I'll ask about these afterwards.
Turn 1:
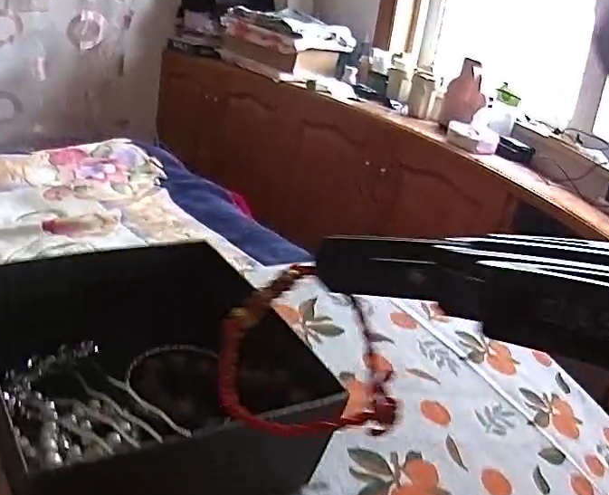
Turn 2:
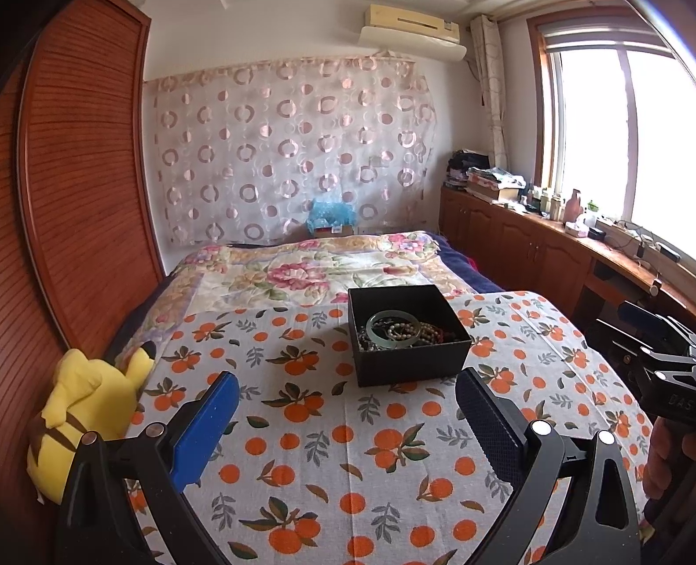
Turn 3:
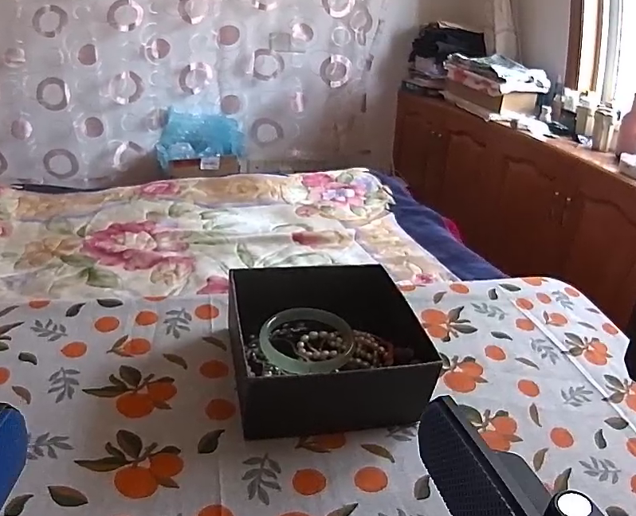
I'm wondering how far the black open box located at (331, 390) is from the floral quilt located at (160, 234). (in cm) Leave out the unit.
100
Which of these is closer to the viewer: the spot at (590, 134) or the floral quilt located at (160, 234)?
floral quilt located at (160, 234)
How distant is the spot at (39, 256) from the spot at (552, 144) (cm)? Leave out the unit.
159
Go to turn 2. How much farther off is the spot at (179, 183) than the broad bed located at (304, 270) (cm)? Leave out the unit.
50
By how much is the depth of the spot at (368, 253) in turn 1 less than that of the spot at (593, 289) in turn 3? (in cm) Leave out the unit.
121
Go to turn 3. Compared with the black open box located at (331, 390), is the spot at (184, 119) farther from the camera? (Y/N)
Y
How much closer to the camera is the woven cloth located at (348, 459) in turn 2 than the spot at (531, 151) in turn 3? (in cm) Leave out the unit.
138
